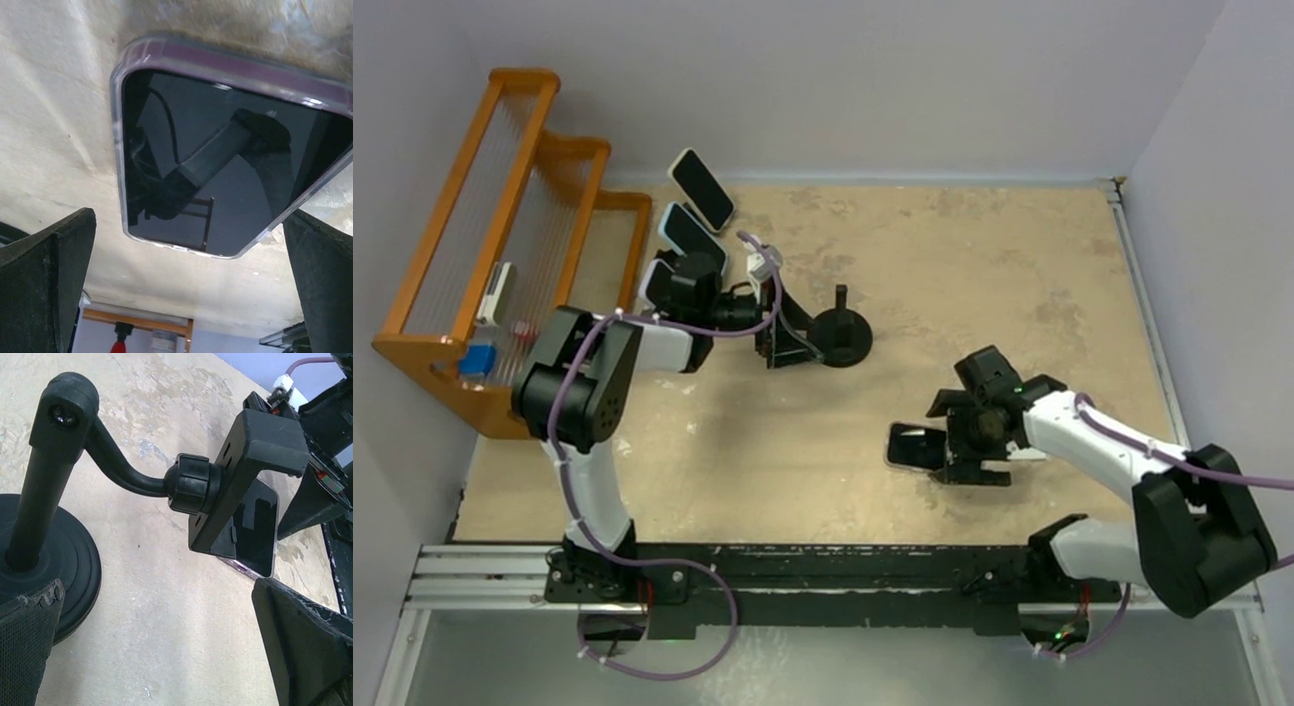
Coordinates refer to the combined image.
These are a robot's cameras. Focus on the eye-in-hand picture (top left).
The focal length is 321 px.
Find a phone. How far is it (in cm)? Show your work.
Location: (228, 165)
Edges: (112, 125), (326, 183)
Size in the image = √((326 - 112)² + (183 - 125)²) = 222 px
True size ≈ 8.0 cm
Depth = focal length × true size / size in the image = 321 × 8.0 / 222 = 11.6 cm
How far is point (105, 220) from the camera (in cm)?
21.4
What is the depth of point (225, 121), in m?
0.099
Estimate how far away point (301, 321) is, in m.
0.445
